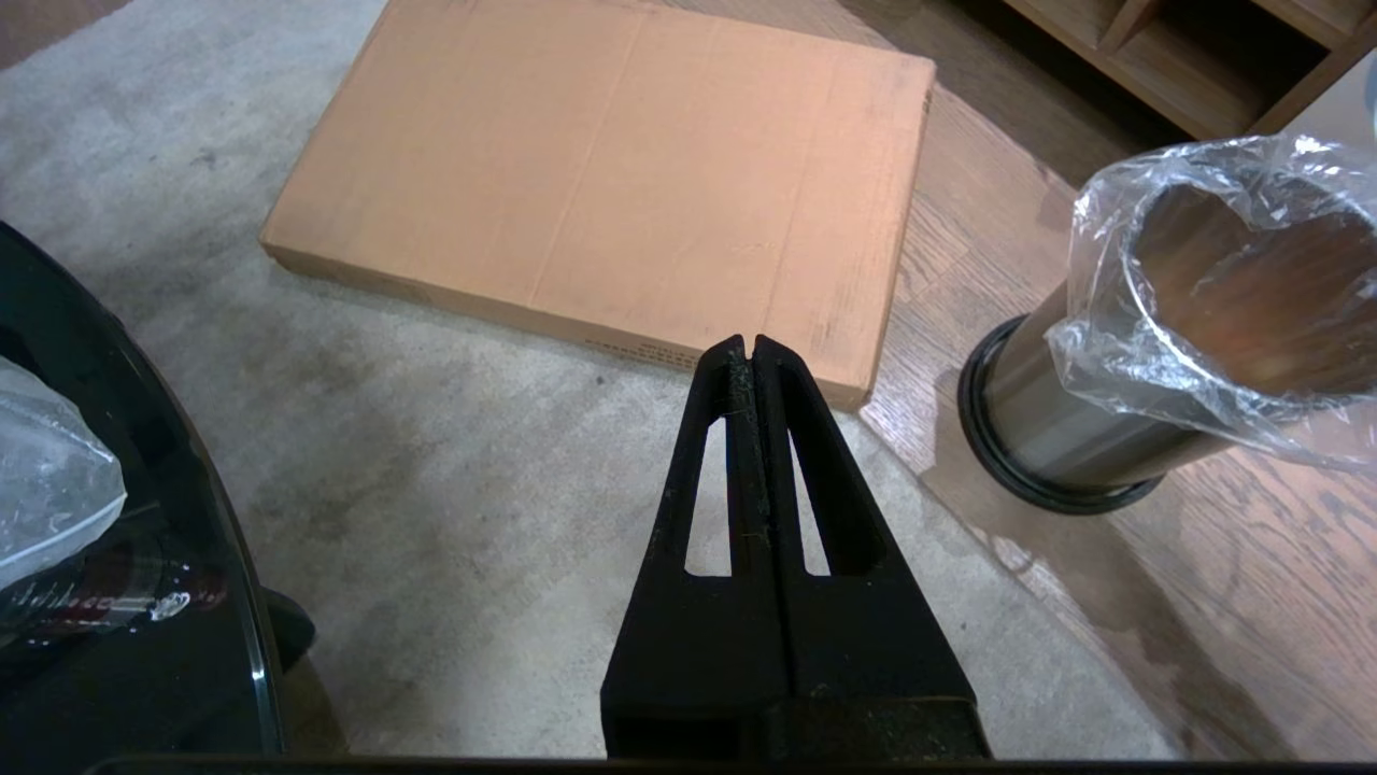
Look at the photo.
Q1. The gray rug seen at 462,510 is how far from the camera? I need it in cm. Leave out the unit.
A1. 75.2

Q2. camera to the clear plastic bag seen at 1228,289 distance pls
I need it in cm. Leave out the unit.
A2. 58.1

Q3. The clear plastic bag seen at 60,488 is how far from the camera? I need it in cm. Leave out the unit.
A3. 30.8

